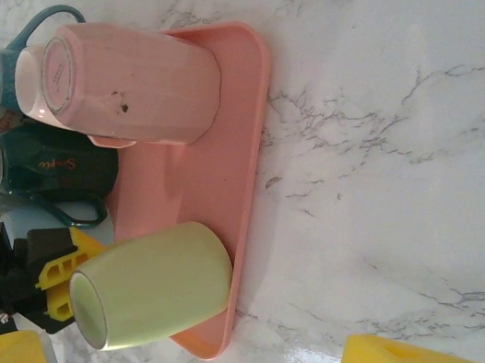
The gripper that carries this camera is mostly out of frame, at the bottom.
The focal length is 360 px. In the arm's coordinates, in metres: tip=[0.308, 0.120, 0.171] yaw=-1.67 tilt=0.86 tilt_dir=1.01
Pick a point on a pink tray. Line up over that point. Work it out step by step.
Pink tray: at (200, 184)
Where the gripper would land: (398, 257)
Offset right in the image ~ -0.152 m
Offset up in the image ~ 0.038 m
Image right, in the arm's axes = (cos(yaw), sin(yaw)) = (cos(-1.67), sin(-1.67)) = (-0.099, -0.995)
Image up, in the arm's axes = (-sin(yaw), cos(yaw)) = (0.995, -0.099)
Move = offset right * image right + offset up * image up = -0.152 * (-0.099, -0.995) + 0.038 * (0.995, -0.099) = (0.053, 0.147) m
New position = tip + move = (0.308, 0.120) + (0.053, 0.147) = (0.361, 0.267) m
Distance to move = sqrt(0.053**2 + 0.147**2) = 0.156 m
Lined up before the move (within 0.02 m)? 0.156 >= 0.02, so no
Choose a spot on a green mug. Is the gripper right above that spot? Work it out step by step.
Green mug: at (159, 286)
Where the gripper would land: (398, 257)
Offset right in the image ~ -0.126 m
Offset up in the image ~ -0.030 m
Image right, in the arm's axes = (cos(yaw), sin(yaw)) = (cos(-1.67), sin(-1.67)) = (-0.099, -0.995)
Image up, in the arm's axes = (-sin(yaw), cos(yaw)) = (0.995, -0.099)
Move = offset right * image right + offset up * image up = -0.126 * (-0.099, -0.995) + (-0.030) * (0.995, -0.099) = (-0.017, 0.128) m
New position = tip + move = (0.308, 0.120) + (-0.017, 0.128) = (0.291, 0.248) m
Distance to move = sqrt((-0.017)**2 + 0.128**2) = 0.129 m
Lined up (within 0.02 m)? 0.129 >= 0.02, so no
